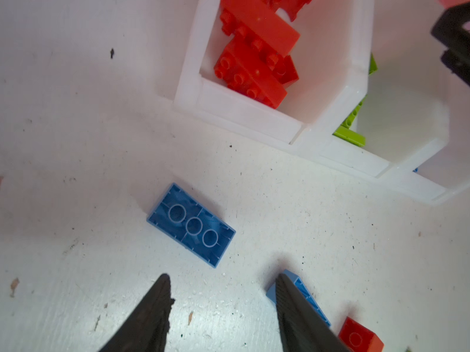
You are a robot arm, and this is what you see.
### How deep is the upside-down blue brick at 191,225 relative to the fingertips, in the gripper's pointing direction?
Roughly 5.9 cm.

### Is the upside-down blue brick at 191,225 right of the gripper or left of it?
Left, no doubt.

